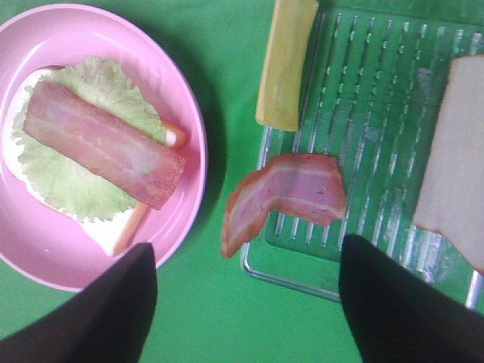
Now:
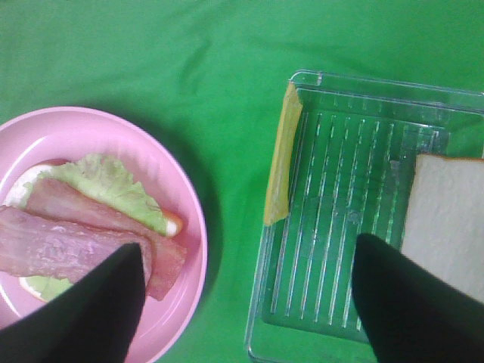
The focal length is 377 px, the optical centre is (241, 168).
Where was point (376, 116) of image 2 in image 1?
[406, 16]
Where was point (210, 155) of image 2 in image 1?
[216, 63]
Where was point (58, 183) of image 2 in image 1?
[58, 87]
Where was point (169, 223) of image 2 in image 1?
[168, 132]
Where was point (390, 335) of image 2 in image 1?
on the gripper
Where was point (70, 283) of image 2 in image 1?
[72, 190]
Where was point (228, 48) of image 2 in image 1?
out of view
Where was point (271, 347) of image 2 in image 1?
[273, 268]
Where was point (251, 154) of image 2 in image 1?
[260, 62]
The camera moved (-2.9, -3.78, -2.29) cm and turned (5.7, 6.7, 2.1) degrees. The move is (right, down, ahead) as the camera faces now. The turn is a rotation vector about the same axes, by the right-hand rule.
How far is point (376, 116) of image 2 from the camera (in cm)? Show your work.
In image 1: (406, 16)
Lens distortion: small
Corrected for the turn = (406, 16) rotated by (-5.7, -6.7, -2.1) degrees = (347, 59)
Shift in y = 59 - 116 = -57 px
Pixels from centre = 59 - 168 = -109 px
Depth = (focal length * move down - pixels from centre * move ahead) / shift = (377 * (-3.78) - (-109) * (-2.29)) / (-57) = (-1425.06 - 249.61) / (-57) = -1674.67 / (-57) = 29.4 cm
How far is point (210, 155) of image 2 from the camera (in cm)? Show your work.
In image 1: (216, 63)
Lens distortion: small
Corrected for the turn = (216, 63) rotated by (-5.7, -6.7, -2.1) degrees = (169, 103)
Shift in y = 103 - 155 = -52 px
Pixels from centre = 103 - 168 = -65 px
Depth = (focal length * move down - pixels from centre * move ahead) / shift = (377 * (-3.78) - (-65) * (-2.29)) / (-52) = (-1425.06 - 148.85) / (-52) = -1573.91 / (-52) = 30.3 cm
